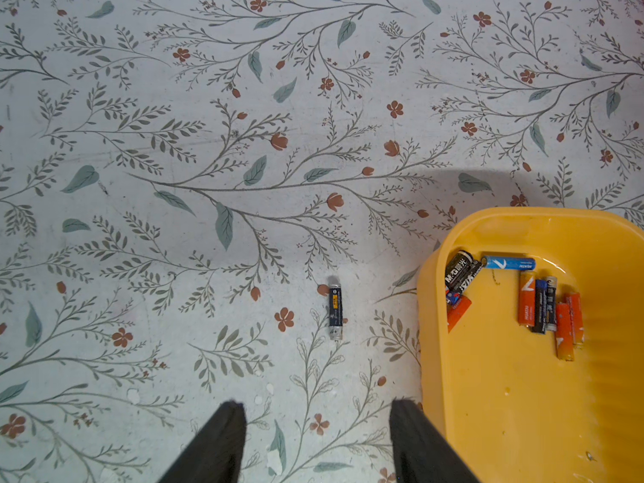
Determine the axial distance between the fingertips and the dark battery at column 539, row 327. [inches] Digits only.
4.6
am i left of the orange battery at column 564, row 347
Yes.
What's the approach-axis offset to the orange battery at column 564, row 347 from the fingertips, in inches? Digits only.
4.3
How far should the end effector advance along its axis to be level with the blue battery at column 491, row 262, in inches? Digits only.
5.8
